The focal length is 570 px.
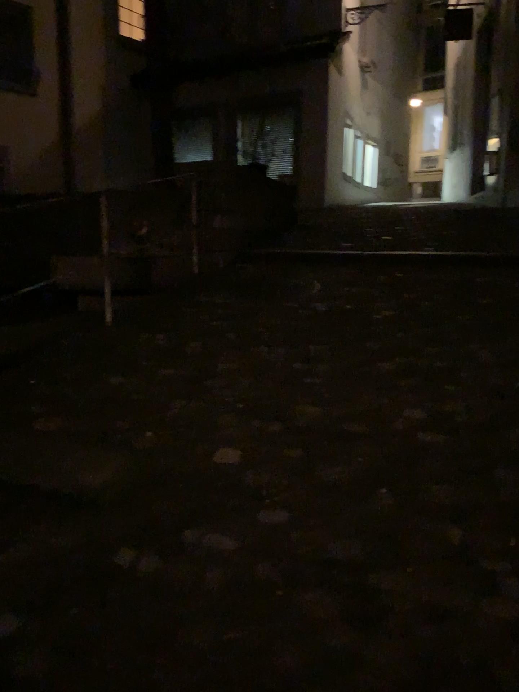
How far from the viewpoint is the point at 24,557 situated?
1659 millimetres

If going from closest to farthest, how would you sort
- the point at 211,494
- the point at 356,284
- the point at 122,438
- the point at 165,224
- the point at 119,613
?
the point at 119,613, the point at 211,494, the point at 122,438, the point at 356,284, the point at 165,224

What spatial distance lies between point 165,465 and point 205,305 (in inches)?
72.2

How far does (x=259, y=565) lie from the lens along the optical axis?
63.4 inches

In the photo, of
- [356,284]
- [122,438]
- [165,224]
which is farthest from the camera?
[165,224]

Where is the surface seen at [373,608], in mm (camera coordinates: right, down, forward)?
(291, 685, 1457)

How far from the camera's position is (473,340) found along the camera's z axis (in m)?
3.11

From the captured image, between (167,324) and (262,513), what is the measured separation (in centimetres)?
182

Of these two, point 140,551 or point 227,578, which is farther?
point 140,551

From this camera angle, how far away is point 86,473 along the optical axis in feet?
6.66

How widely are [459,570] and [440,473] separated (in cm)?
45

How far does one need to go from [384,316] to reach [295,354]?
0.82 meters

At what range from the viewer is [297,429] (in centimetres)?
227

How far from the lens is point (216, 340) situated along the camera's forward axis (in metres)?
3.15

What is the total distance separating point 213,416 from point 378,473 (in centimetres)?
73

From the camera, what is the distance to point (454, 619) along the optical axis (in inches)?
56.4

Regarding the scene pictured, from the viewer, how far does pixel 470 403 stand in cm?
247

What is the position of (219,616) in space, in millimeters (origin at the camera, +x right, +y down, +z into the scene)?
(-98, 694, 1432)

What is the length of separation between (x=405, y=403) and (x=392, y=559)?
0.95 meters

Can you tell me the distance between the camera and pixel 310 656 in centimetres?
131

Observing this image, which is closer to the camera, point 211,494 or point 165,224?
point 211,494

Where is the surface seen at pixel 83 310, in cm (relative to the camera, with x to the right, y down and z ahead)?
(-125, -20, 411)
